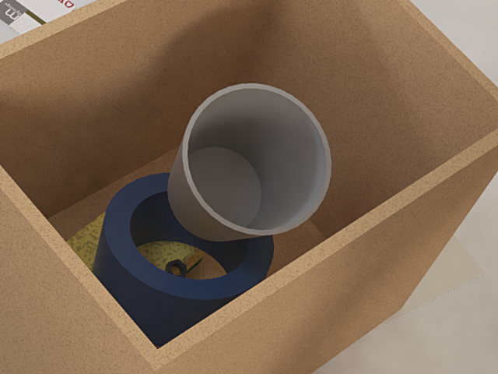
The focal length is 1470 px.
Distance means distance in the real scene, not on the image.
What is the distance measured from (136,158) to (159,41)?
5.50 inches

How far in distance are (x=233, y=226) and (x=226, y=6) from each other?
17.3 centimetres

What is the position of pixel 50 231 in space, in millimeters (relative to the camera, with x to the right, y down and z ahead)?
(-99, 22, 735)

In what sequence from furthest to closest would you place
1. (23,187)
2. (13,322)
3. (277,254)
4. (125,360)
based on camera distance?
(277,254), (23,187), (13,322), (125,360)

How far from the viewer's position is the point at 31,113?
865mm

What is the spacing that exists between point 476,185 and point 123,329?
28.4cm

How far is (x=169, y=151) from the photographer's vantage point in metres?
1.065

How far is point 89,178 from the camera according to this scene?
3.284 feet

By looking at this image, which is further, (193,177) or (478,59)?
(478,59)

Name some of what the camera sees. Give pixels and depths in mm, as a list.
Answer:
- cup (249, 165): 938 mm

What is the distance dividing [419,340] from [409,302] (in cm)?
3.0

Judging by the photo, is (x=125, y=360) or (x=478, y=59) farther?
(x=478, y=59)

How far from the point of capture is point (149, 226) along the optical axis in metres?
0.958

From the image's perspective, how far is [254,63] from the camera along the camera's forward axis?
40.64 inches

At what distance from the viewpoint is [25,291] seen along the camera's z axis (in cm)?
77.3

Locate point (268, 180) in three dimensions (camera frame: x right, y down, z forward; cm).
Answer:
(1.2, -0.4, 92.8)

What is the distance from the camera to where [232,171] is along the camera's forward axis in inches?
36.77

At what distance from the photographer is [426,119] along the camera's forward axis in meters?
0.929
